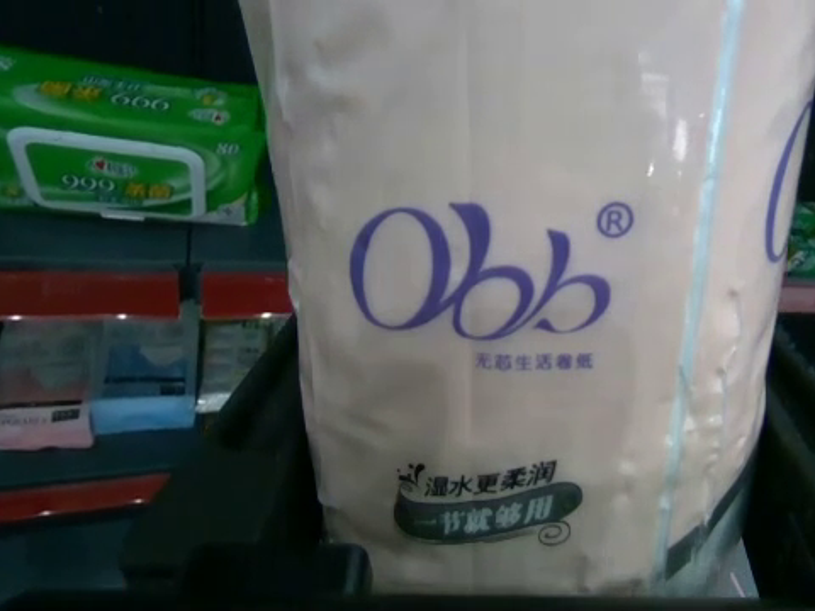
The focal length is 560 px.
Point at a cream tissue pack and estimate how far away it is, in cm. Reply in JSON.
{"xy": [537, 150], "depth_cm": 5.9}
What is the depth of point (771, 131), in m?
0.064
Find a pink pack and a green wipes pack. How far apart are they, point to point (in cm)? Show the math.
Pink pack: at (36, 414), depth: about 67.1 cm
Green wipes pack: at (95, 138), depth: about 37.0 cm
Difference in the image plane: about 36.5 cm
Depth difference = 67.1 - 37.0 = 30.1 cm
Straight-line distance = sqrt(difference in the image plane^2 + depth difference^2) = sqrt(36.5^2 + 30.1^2) = 47.3 cm
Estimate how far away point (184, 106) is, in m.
0.394
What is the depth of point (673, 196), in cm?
6.2
